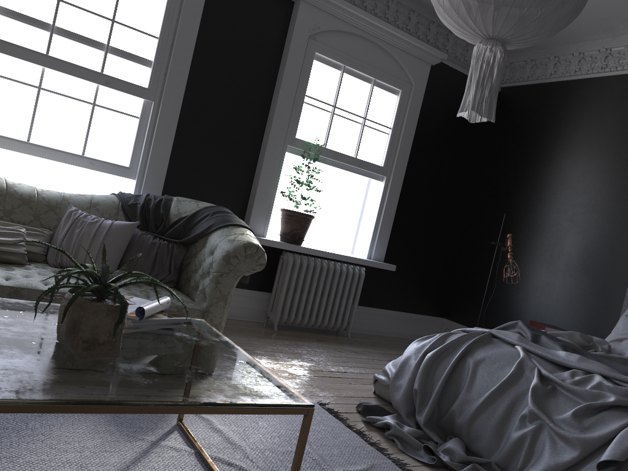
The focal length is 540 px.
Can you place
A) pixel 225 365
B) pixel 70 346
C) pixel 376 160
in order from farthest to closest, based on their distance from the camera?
pixel 376 160 > pixel 225 365 > pixel 70 346

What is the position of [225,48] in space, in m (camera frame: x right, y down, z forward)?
(-0.85, -1.91, 5.24)

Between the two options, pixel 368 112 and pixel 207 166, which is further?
pixel 368 112

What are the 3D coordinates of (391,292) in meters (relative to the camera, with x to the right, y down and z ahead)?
(0.98, 0.59, 6.85)

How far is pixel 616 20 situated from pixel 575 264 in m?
2.56

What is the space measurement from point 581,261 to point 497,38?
405 cm

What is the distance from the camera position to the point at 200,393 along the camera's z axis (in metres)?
1.72

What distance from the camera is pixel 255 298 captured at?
19.1 ft

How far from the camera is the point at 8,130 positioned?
439 centimetres

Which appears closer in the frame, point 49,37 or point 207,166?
point 49,37

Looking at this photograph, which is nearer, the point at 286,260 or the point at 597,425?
the point at 597,425

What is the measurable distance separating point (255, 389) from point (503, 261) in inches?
217

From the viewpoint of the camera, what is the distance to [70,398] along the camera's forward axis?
146 centimetres

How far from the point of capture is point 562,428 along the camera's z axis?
2.88 m

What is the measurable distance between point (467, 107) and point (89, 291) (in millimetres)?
1896

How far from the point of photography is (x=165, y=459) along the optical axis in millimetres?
2403

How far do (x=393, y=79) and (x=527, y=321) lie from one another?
3.21 meters

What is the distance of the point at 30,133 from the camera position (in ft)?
14.6

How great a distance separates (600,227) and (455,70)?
258 centimetres

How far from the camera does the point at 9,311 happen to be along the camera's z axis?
2.12 metres

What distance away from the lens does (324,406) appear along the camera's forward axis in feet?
11.9

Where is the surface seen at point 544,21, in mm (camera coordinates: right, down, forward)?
(1057, -1031, 2488)

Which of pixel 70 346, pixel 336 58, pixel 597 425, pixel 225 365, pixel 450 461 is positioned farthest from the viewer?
pixel 336 58
